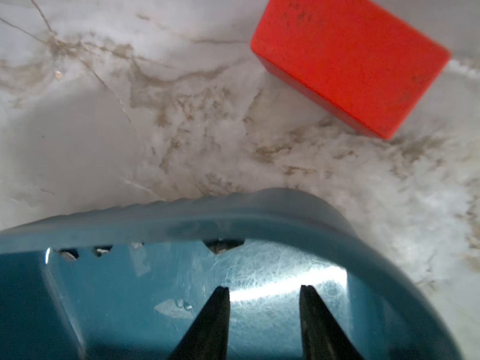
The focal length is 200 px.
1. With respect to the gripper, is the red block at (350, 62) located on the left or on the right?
Right, I think.
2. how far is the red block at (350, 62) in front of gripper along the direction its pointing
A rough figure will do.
1 cm.
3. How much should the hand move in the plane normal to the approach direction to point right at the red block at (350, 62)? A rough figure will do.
It's 3 cm right and 9 cm up in the gripper's frame.
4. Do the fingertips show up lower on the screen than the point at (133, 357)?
No.
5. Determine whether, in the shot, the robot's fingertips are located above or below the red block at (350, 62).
The robot's fingertips appear below the red block at (350, 62) in the shot.
